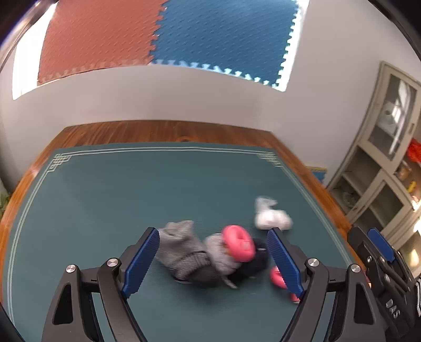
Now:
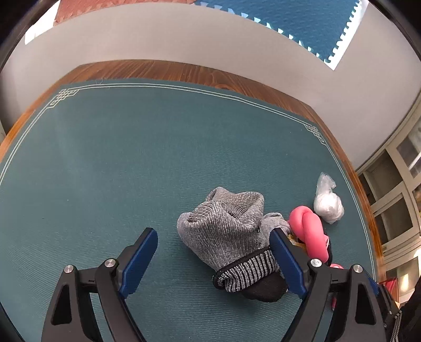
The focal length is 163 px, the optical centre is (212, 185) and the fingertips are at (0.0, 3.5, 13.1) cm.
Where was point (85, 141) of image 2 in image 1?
[85, 199]
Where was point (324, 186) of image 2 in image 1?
[261, 206]
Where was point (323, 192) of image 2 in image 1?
[260, 211]
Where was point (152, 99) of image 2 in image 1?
[127, 161]
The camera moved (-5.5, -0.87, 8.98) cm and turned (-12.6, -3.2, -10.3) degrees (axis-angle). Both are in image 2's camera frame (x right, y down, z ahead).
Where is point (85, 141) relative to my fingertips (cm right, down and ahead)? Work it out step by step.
Same point in image 1: (85, 199)
Lens distortion: too large to triangulate
Estimated depth ~ 16.5 cm
Right of the camera ~ -17.2 cm
Down from the camera ~ -5.9 cm
Offset = (right, down, depth) - fingertips = (-17.2, -5.9, 16.5) - (0.0, 3.5, 13.1) = (-17.2, -9.4, 3.4) cm
Between the fingers? no
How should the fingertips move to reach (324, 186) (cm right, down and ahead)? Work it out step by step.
Same point in image 1: (261, 206)
Lens distortion: too large to triangulate
Estimated depth ~ 18.4 cm
Right of the camera ~ 15.4 cm
Down from the camera ~ 0.2 cm
Offset = (right, down, depth) - fingertips = (15.4, 0.2, 18.4) - (0.0, 3.5, 13.1) = (15.4, -3.3, 5.3) cm
Between the fingers? no
